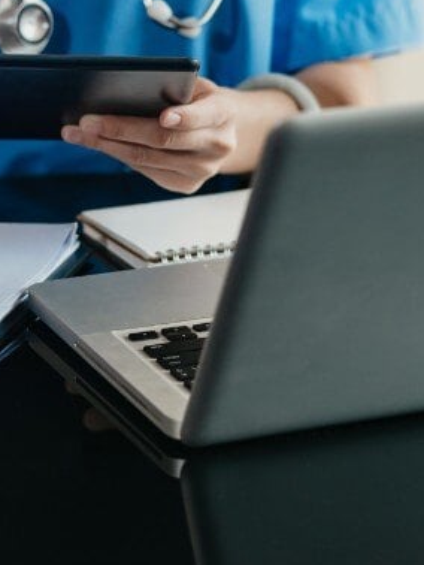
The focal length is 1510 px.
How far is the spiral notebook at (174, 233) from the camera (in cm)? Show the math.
Opposite edges: (82, 233), (246, 210)
Actual span ≈ 10.7 cm
Span in the image = √((246 - 82)² + (233 - 210)²) = 166 px
Depth = focal length × actual span / span in the image = 1510 × 10.7 / 166 = 97.3 cm
